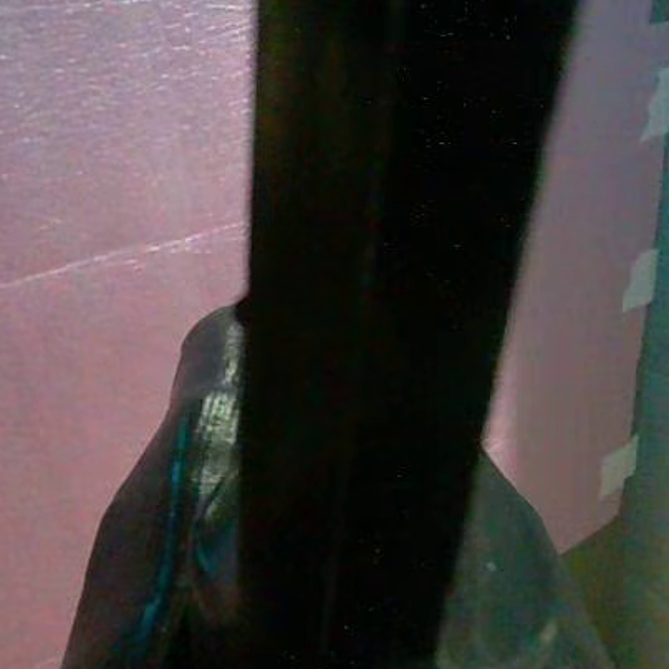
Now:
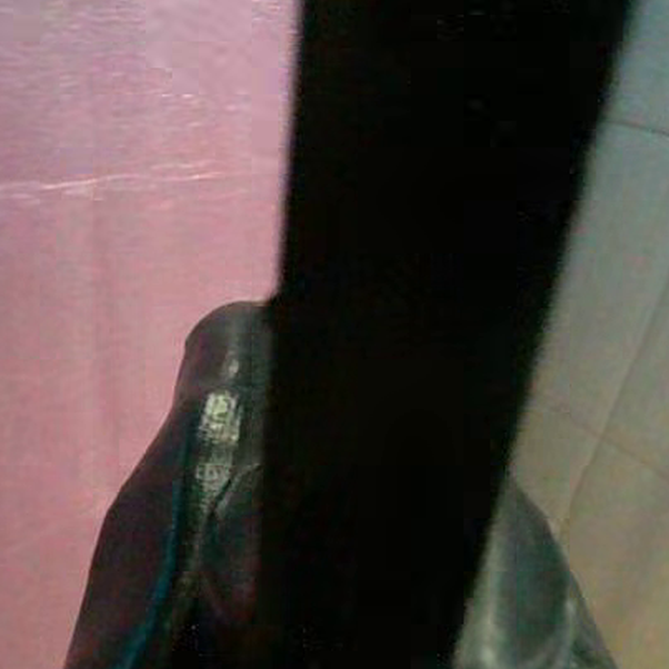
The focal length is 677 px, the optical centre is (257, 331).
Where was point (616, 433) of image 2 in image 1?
out of view
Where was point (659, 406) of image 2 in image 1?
out of view
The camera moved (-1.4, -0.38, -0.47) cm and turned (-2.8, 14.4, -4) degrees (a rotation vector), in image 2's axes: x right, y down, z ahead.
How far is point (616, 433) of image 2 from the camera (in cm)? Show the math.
Match in image 1: out of view, so can't triangulate
Estimated depth ~ 52.7 cm
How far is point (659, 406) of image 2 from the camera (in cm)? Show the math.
Match in image 1: out of view, so can't triangulate
Estimated depth ~ 49.2 cm
